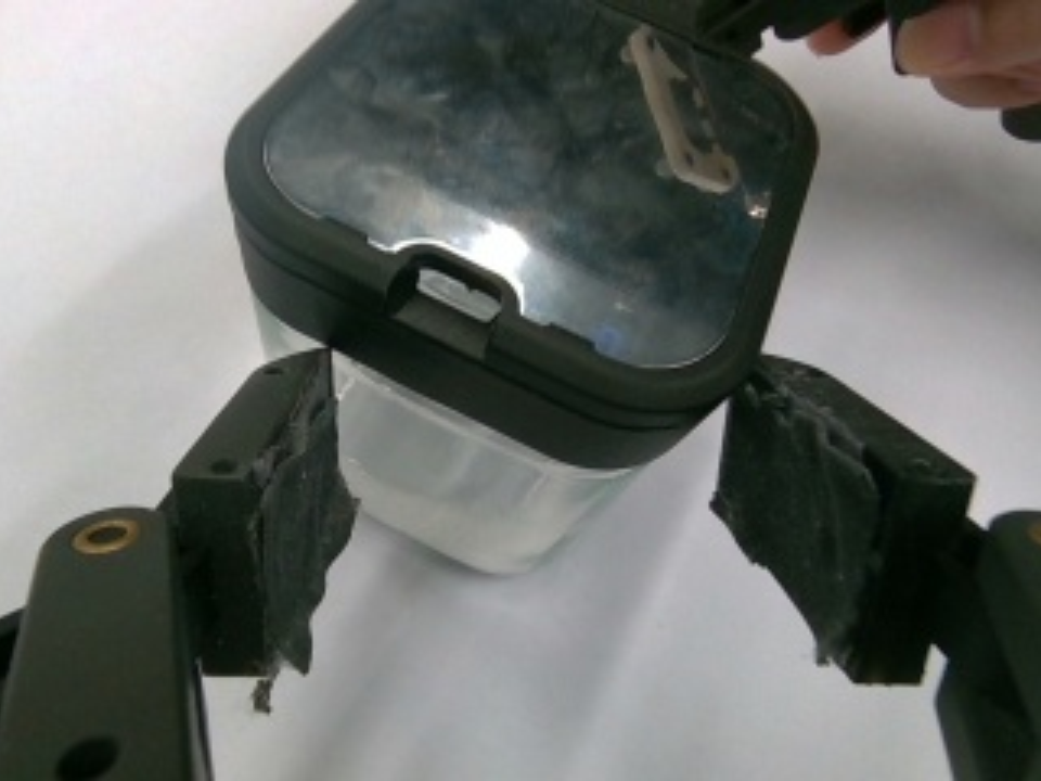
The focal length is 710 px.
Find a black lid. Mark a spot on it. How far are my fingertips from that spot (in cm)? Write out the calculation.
Where the fingertips would meet: at (525, 403), depth ≈ 11.2 cm
Black lid: at (515, 170), depth ≈ 10.4 cm
Ahead = object depth - fingertip depth = 10.4 - 11.2 = -0.8 cm
Right of the fingertips ≈ -0.2 cm
Down from the fingertips ≈ -3.4 cm
Total distance = sqrt(ahead^2 + right^2 + down^2) = sqrt((-0.8)^2 + (-0.2)^2 + (-3.4)^2) = 3.5 cm
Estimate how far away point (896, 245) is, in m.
0.227
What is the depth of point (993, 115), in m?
0.270
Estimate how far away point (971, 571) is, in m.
0.067
